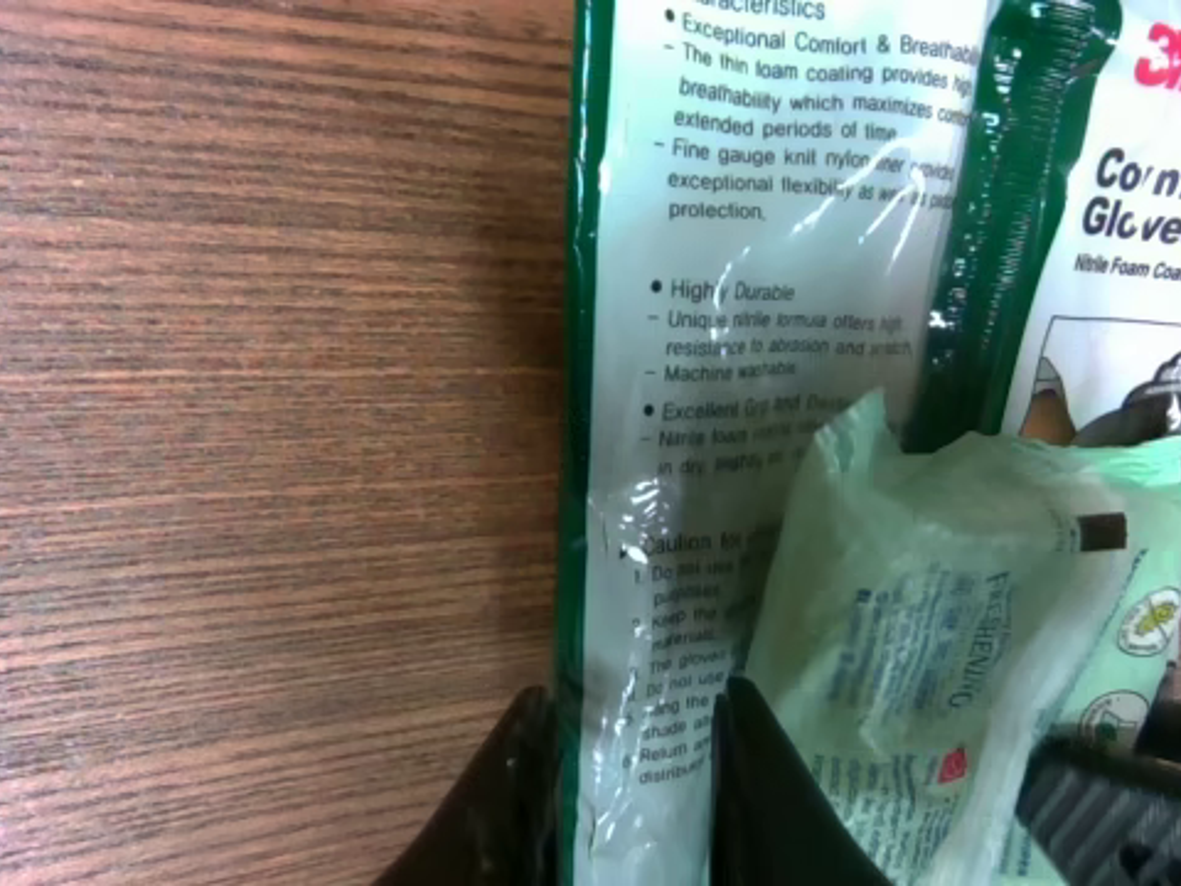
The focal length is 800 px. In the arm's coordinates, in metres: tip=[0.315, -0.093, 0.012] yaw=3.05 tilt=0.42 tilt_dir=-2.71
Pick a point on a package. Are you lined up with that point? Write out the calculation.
Package: at (973, 554)
Spot straight below the gripper: (582, 649)
Gap right in the picture ≈ 0.051 m
Gap up in the picture ≈ 0.014 m
Picture right, in the arm's axes = (cos(yaw), sin(yaw)) = (cos(3.05), sin(3.05)) = (-0.996, 0.091)
Picture up, in the arm's axes = (-sin(yaw), cos(yaw)) = (-0.091, -0.996)
Move = gap right · picture right + gap up · picture up = 0.051 · (-0.996, 0.091) + 0.014 · (-0.091, -0.996) = (-0.052, -0.009) m
Goal = tip + move = (0.315, -0.093) + (-0.052, -0.009) = (0.263, -0.102) m
Distance to move = √((-0.052)² + (-0.009)²) = 0.053 m
Lined up (within 0.02 m)? 0.053 ≥ 0.02, so no
